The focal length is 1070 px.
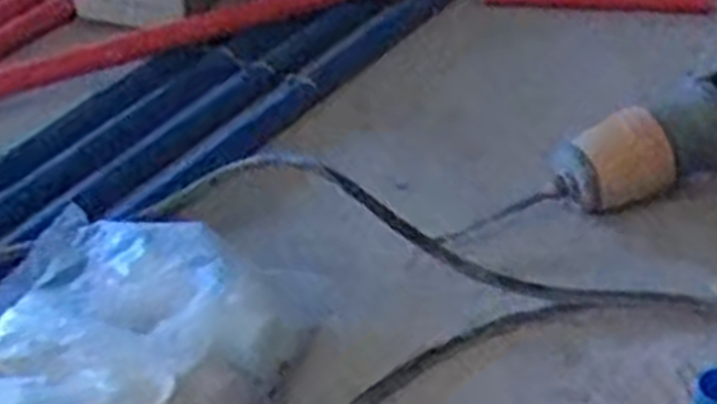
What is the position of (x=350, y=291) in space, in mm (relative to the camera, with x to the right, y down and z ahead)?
(-4, 51, 600)

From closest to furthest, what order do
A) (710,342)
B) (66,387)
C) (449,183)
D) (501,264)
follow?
(66,387)
(710,342)
(501,264)
(449,183)

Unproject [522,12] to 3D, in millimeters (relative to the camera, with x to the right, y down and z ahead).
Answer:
(131, -150, 862)

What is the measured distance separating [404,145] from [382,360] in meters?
0.212

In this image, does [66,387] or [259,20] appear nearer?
[66,387]

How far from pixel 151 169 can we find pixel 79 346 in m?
0.222

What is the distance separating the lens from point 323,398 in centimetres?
54.3

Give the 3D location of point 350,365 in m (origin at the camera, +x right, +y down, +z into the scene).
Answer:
(-0.004, 0.086, 0.561)

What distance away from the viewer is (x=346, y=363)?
56.1 cm

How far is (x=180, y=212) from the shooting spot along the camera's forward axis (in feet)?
2.096

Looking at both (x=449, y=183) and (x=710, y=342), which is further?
(x=449, y=183)

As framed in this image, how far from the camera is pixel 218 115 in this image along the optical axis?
768mm

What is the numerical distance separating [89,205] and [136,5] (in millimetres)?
227

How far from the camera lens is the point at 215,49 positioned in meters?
0.804

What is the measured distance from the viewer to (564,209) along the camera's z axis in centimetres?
65.2

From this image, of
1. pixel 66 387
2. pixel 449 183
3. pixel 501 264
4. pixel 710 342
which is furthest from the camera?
pixel 449 183

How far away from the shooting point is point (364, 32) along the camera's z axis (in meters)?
0.847

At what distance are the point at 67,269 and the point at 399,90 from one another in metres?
0.308

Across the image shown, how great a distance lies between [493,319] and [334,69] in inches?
11.10

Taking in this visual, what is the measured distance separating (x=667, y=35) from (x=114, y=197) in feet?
1.383

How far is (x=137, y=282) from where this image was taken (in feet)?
1.844

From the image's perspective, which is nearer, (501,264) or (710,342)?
(710,342)

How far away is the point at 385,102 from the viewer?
78.5 centimetres
